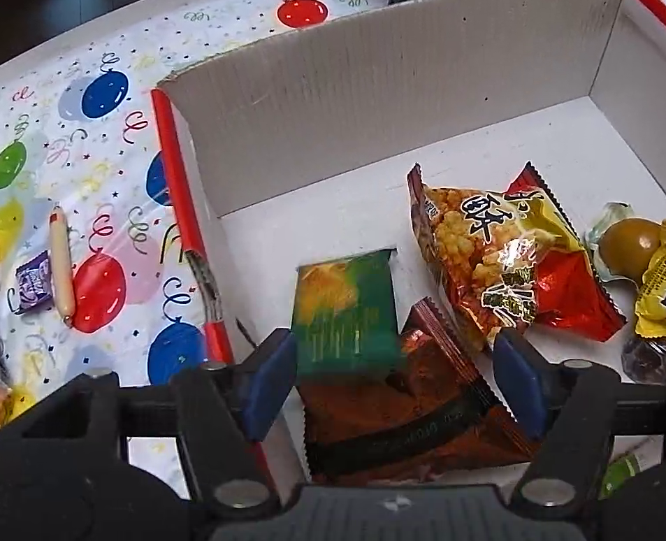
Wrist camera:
(1) Say which is more distant from the camera: the point at (x=568, y=290) or the point at (x=541, y=67).
Options: the point at (x=541, y=67) | the point at (x=568, y=290)
Solution: the point at (x=541, y=67)
(2) What's the z-distance of the point at (x=96, y=86) from the camera?
Options: 33 inches | 7 inches | 15 inches | 71 inches
Solution: 15 inches
(3) If I'm looking through this camera, how far away is the point at (x=618, y=267)?
Options: 33 inches | 18 inches | 5 inches | 10 inches
Solution: 10 inches
(4) How much distance separates the camera from the point at (x=361, y=21)?
Options: 14 inches | 9 inches | 21 inches
Solution: 9 inches
(5) How far from the point at (x=458, y=193) is the point at (x=96, y=86)?
Options: 5 inches | 13 inches | 8 inches
Solution: 13 inches
(6) Would you say the point at (x=527, y=12) lies more than 18 inches from where the camera is?
Options: Yes | No
Solution: No
(7) depth of the point at (x=458, y=193)
Options: 9 inches | 5 inches
Solution: 9 inches
(8) Distance between the point at (x=568, y=290) and the point at (x=541, y=67) please
Options: 6 inches | 13 inches
Solution: 6 inches
